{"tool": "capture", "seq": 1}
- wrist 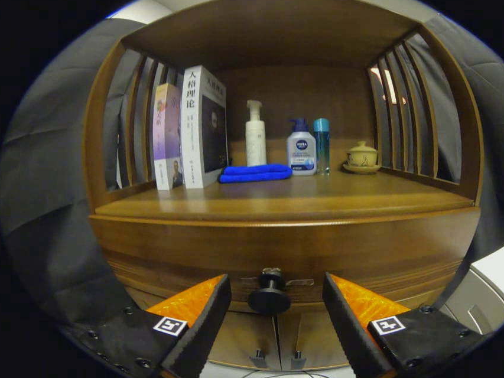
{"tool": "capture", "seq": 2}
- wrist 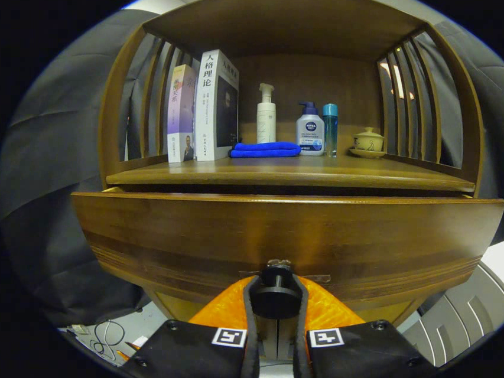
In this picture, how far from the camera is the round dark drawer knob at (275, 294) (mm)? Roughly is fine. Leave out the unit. 103
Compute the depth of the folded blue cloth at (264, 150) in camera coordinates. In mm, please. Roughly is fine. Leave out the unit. 366
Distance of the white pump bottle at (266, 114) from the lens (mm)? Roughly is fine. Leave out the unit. 397
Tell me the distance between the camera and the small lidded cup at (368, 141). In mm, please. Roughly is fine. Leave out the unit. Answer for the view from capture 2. 353
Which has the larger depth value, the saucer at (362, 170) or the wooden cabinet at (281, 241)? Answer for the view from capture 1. saucer
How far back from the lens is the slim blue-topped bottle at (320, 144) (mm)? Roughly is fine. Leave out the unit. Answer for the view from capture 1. 384
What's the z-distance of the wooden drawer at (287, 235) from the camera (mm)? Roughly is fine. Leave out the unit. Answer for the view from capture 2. 132
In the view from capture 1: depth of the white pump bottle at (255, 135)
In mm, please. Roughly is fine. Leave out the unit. 396
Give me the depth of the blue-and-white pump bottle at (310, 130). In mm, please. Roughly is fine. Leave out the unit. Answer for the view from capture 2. 375
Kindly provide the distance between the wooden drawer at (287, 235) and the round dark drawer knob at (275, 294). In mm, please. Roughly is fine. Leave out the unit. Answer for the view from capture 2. 48
